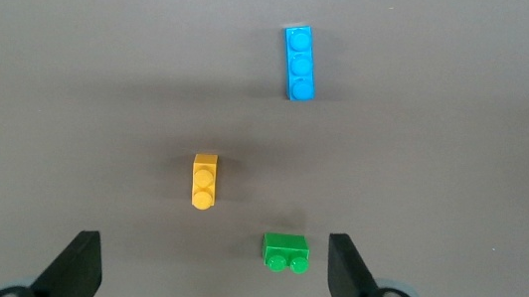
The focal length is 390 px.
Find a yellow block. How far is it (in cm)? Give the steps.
Location: (204, 181)
Endpoints: (201, 210), (205, 154)
Span in pixels = sqrt((205 - 201)^2 + (210 - 154)^2) = 56 px
True span ≈ 7.5 cm
Distance = focal length * true span / span in pixels = 390 * 7.5 / 56 = 52.2 cm
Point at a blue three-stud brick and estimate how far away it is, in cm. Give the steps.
Location: (298, 64)
Endpoints: (298, 26), (301, 100)
Span in pixels = sqrt((301 - 298)^2 + (100 - 26)^2) = 74 px
True span ≈ 9.4 cm
Distance = focal length * true span / span in pixels = 390 * 9.4 / 74 = 49.5 cm
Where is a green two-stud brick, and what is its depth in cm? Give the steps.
Location: (285, 252)
Endpoints: (261, 251), (308, 255)
Span in pixels = sqrt((308 - 261)^2 + (255 - 251)^2) = 47 px
True span ≈ 6.7 cm
Distance = focal length * true span / span in pixels = 390 * 6.7 / 47 = 55.6 cm
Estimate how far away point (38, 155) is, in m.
0.555
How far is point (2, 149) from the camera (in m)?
0.552
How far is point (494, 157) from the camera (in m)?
0.569
